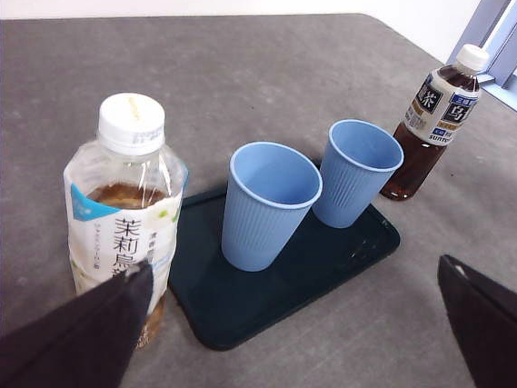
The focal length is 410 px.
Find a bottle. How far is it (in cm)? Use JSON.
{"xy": [446, 99], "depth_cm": 45.4}
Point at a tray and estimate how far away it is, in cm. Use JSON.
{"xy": [230, 303], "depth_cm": 37.6}
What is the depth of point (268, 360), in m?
0.352
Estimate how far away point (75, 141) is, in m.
0.473
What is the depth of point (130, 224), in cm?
21.8
